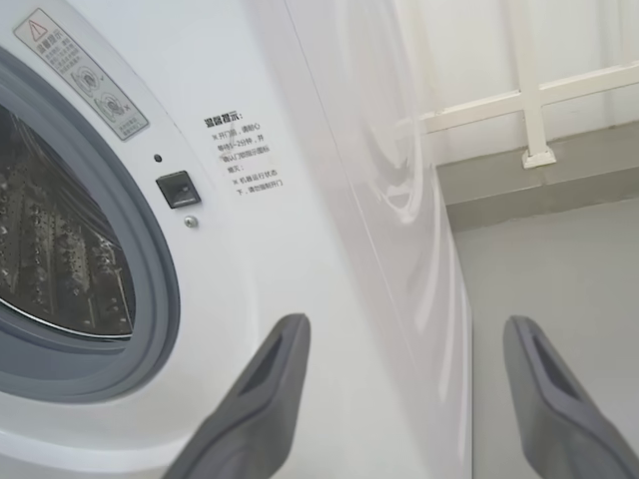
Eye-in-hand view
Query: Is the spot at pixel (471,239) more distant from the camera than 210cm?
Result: no
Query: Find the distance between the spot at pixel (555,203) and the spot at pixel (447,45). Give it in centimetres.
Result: They're about 45.0cm apart.
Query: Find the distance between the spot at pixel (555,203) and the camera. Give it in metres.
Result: Approximately 1.059m.
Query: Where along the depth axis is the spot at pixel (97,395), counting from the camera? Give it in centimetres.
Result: It's 46.9cm away.
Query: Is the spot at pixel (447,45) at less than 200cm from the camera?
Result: yes
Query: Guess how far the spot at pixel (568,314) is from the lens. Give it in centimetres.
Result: Roughly 75.8cm from the viewpoint.
